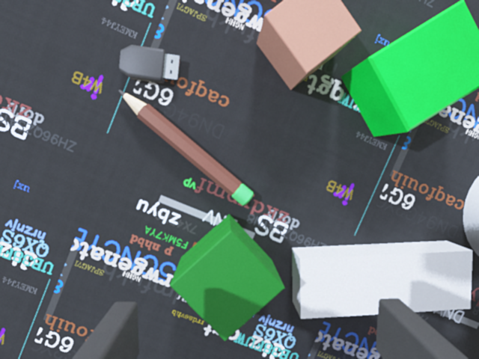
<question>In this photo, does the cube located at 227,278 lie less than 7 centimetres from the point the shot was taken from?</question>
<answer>no</answer>
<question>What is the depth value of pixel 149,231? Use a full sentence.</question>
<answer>Pixel 149,231 lies at roughly 18.4 centimetres from the camera.</answer>
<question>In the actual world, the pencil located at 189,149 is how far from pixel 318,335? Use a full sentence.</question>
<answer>The distance of the pencil located at 189,149 from pixel 318,335 is about 15.5 centimetres.</answer>
